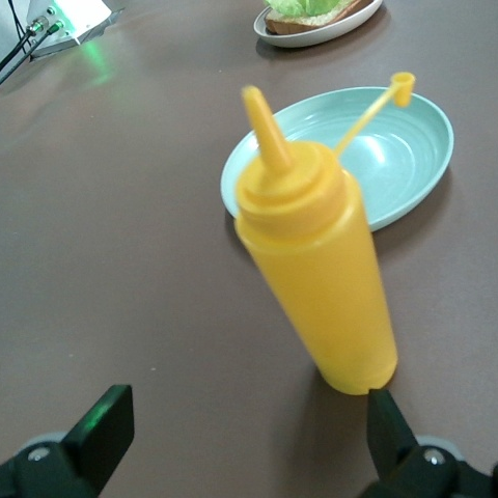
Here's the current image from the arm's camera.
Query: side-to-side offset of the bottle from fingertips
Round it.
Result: right: 2 cm
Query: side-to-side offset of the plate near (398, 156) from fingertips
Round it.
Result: right: 11 cm
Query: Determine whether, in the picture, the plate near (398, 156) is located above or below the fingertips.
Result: above
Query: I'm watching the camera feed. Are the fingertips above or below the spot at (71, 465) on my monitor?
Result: above
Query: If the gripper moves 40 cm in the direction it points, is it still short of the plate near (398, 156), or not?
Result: no
